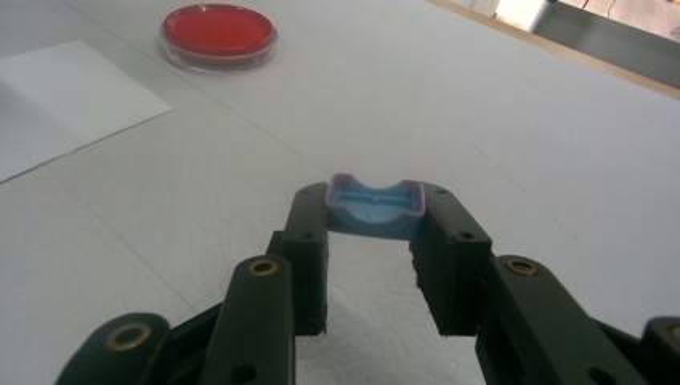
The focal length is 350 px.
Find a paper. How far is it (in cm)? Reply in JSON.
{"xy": [71, 100], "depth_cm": 19.2}
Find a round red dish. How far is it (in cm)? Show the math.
Pixel: (220, 36)
Endpoints: (164, 36), (276, 36)
Span in pixels = 276 - 164 = 112 px
Real span ≈ 7.4 cm
Depth = focal length * real span / span in pixels = 350 * 7.4 / 112 = 23.1 cm
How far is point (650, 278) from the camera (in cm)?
17.1
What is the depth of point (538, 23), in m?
1.429
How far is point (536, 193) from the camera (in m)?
0.200
